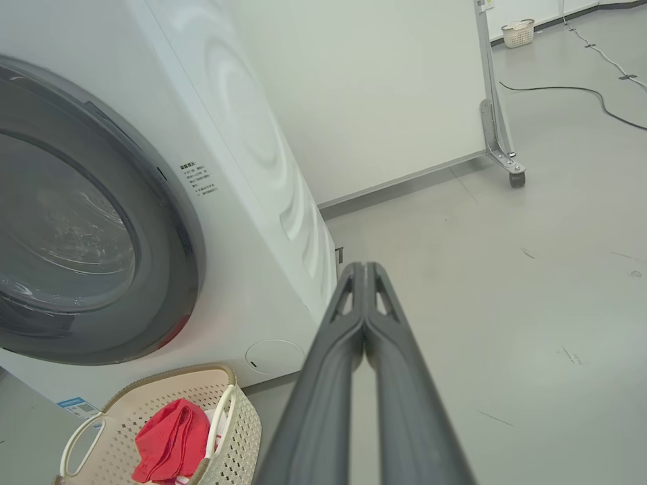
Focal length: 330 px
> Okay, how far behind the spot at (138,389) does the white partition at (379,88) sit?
Estimated 36.8 cm.
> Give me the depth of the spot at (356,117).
The spot at (356,117) sits about 105.8 cm away.
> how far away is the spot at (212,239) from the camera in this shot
Roughly 51.9 cm from the viewpoint.
